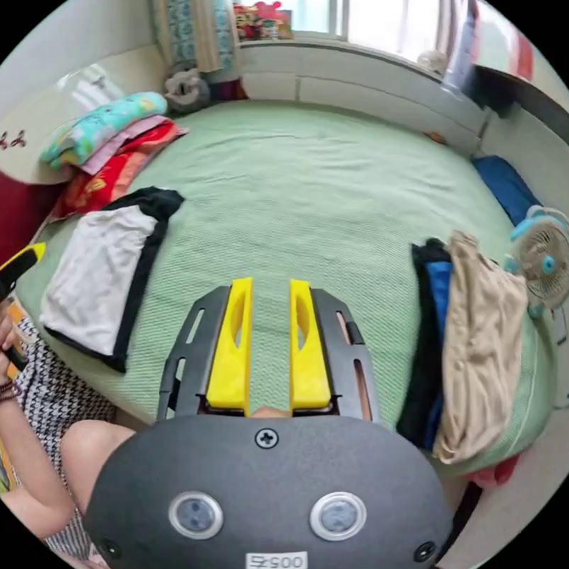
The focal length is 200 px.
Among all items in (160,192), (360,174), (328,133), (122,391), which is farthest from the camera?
(328,133)

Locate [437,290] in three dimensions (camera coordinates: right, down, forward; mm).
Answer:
(277, 8, 297)

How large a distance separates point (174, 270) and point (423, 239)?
64.1cm

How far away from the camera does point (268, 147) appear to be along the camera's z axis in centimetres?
68.1

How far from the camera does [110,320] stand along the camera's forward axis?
12.69 inches

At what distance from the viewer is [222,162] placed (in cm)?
62.3

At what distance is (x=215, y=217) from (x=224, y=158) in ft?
1.12

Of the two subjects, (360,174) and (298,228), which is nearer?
(298,228)

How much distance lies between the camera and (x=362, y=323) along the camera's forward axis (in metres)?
0.36

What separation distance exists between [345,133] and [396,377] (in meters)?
1.05

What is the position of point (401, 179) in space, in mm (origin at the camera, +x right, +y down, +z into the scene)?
(442, -391, 611)

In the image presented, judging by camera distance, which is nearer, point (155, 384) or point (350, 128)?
point (155, 384)

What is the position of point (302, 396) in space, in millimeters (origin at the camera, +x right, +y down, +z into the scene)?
(7, 38, 60)

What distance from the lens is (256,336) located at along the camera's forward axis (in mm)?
333

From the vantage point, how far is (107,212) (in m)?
0.38

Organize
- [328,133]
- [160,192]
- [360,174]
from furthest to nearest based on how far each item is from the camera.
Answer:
[328,133] → [360,174] → [160,192]

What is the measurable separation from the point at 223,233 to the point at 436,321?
49.2cm

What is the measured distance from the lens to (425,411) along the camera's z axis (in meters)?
0.24

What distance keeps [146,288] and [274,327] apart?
0.30 meters

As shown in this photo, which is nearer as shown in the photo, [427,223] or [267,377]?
[267,377]

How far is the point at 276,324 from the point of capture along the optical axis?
0.36 m

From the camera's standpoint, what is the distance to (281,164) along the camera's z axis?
61.0 centimetres

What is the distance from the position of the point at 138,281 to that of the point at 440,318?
59.7 cm
